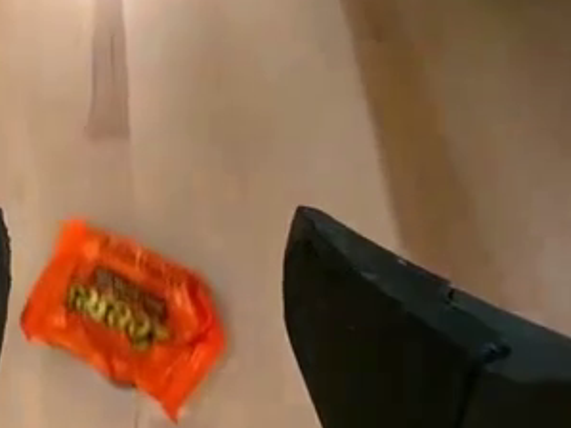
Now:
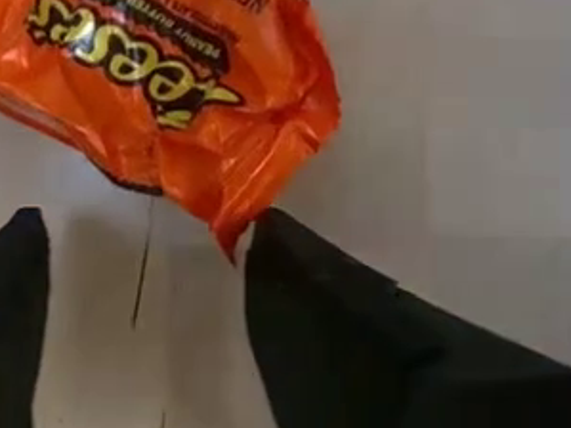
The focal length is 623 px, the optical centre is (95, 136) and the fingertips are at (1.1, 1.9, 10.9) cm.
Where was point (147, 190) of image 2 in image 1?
[129, 386]
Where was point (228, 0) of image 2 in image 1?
[163, 282]
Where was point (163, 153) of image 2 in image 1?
[136, 366]
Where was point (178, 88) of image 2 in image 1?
[143, 329]
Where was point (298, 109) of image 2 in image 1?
[202, 339]
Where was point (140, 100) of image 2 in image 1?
[124, 337]
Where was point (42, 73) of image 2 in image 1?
[72, 327]
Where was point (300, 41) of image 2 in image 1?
[199, 303]
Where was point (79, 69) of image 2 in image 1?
[90, 328]
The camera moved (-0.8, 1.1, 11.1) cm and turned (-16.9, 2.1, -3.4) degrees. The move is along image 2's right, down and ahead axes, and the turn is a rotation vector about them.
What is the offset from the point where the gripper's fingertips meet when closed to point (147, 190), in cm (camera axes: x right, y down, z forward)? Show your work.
In image 1: (129, 386)
Lens distortion: small
With the camera's turn undone = (129, 386) rotated by (16.9, -2.1, 3.4) degrees = (96, 191)
Parallax in x = 96 - 147 = -51 px
Pixels from centre = 96 - 95 = 1 px
Depth = (focal length * move right - pixels from centre * move ahead) / parallax = (623 * (-0.8) - 1 * 11.1) / (-51) = (-498.4 - 11.1) / (-51) = -509.5 / (-51) = 10.0 cm
Right of the camera = (x - centre x) * depth / focal length = (147 - 95) * 10.0 / 623 = 0.8 cm
Down from the camera = (y - centre y) * depth / focal length = (190 - 136) * 10.0 / 623 = 0.9 cm
From the fingertips = (right, down, depth) - fingertips = (0.8, 0.9, 10.0) - (1.1, 1.9, 10.9) = (-0.3, -1.0, -0.9) cm
Between the fingers? maybe
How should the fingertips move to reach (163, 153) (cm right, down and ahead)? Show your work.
In image 1: (136, 366)
Lens distortion: small
With the camera's turn undone = (136, 366) rotated by (16.9, -2.1, 3.4) degrees = (104, 174)
Parallax in x = 104 - 163 = -59 px
Pixels from centre = 104 - 95 = 9 px
Depth = (focal length * move right - pixels from centre * move ahead) / parallax = (623 * (-0.8) - 9 * 11.1) / (-59) = (-498.4 - 99.9) / (-59) = -598.3 / (-59) = 10.1 cm
Right of the camera = (x - centre x) * depth / focal length = (163 - 95) * 10.1 / 623 = 1.1 cm
Down from the camera = (y - centre y) * depth / focal length = (153 - 136) * 10.1 / 623 = 0.3 cm
From the fingertips = (right, down, depth) - fingertips = (1.1, 0.3, 10.1) - (1.1, 1.9, 10.9) = (0.0, -1.6, -0.8) cm
Between the fingers? maybe
